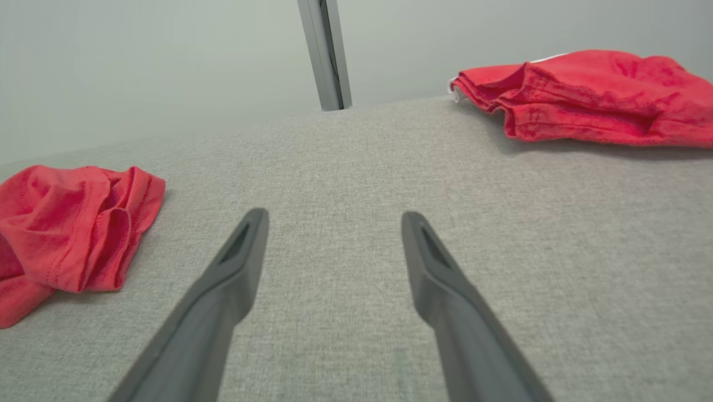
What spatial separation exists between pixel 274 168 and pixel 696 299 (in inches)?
10.36

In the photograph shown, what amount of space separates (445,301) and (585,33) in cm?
68.1

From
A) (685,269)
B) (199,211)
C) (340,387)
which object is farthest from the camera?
(199,211)

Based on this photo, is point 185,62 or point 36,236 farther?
point 185,62

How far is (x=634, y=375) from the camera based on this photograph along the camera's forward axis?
129 mm

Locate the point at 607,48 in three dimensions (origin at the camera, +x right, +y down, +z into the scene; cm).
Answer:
(42.6, -26.0, 58.0)

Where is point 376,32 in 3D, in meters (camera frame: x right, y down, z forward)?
(0.034, -0.294, 0.586)

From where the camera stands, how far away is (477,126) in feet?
0.960

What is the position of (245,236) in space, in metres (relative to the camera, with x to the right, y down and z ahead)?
(-0.031, 0.010, 0.092)

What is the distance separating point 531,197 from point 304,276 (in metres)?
0.144

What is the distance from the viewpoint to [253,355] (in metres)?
0.154

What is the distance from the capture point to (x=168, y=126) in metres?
0.713

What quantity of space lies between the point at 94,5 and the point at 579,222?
0.802 m

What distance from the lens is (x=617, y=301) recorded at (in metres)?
0.152

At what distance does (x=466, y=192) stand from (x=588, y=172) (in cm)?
7.9

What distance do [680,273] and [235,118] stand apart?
2.299 ft

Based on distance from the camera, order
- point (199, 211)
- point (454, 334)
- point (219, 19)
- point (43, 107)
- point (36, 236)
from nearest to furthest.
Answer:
point (454, 334), point (36, 236), point (199, 211), point (219, 19), point (43, 107)

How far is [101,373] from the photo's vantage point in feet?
0.510

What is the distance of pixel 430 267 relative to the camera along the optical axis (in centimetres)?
8.6

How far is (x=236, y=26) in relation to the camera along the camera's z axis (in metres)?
0.587

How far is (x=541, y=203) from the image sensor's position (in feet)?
0.673

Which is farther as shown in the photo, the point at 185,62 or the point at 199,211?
the point at 185,62

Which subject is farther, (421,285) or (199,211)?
(199,211)
